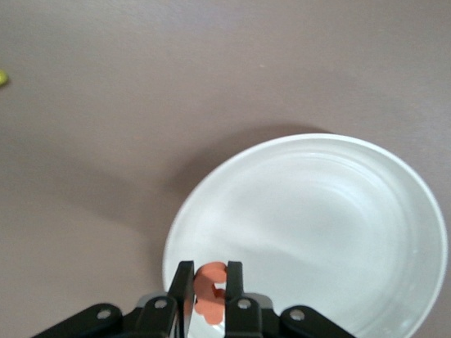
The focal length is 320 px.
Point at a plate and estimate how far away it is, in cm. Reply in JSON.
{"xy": [333, 226], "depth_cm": 23.4}
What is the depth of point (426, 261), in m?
0.229
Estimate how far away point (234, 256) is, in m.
0.237
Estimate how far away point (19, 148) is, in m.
0.219
